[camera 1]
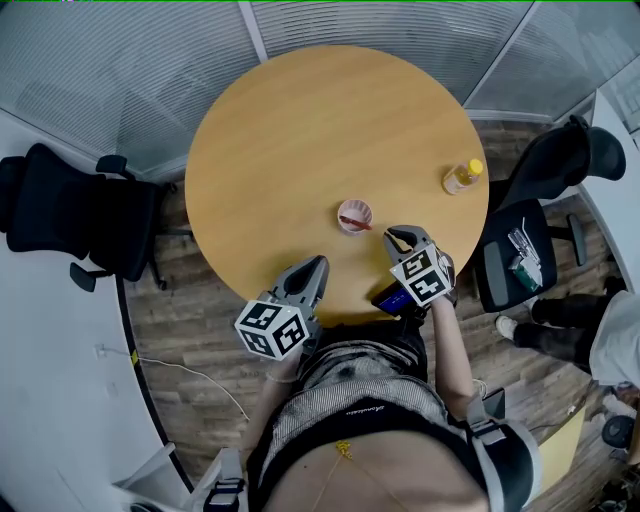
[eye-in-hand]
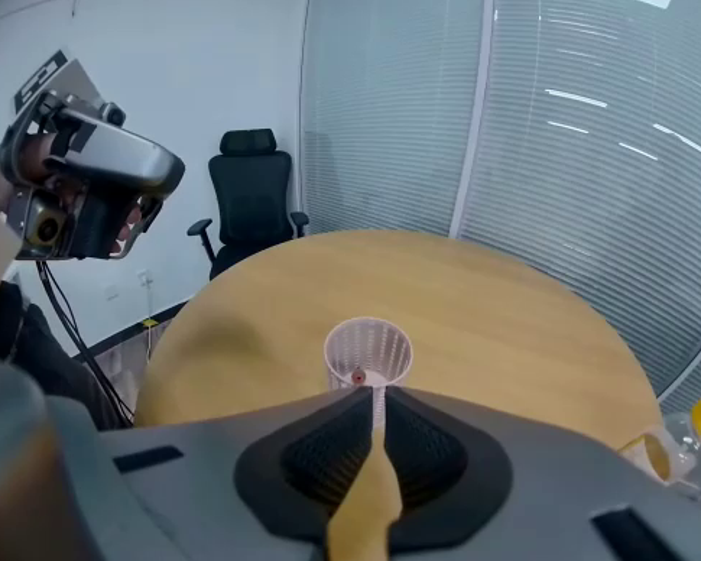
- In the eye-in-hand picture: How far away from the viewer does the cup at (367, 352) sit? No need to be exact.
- 25 centimetres.
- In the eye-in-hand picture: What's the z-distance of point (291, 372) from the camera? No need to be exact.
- 28 centimetres.
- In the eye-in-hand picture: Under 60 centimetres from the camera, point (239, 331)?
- Yes.
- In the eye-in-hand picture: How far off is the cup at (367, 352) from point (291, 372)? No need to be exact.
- 11 centimetres.
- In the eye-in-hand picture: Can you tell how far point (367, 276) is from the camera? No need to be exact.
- 50 centimetres.
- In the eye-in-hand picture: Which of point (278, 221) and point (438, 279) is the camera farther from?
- Point (278, 221).
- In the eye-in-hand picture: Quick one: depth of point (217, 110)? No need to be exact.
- 101 centimetres.
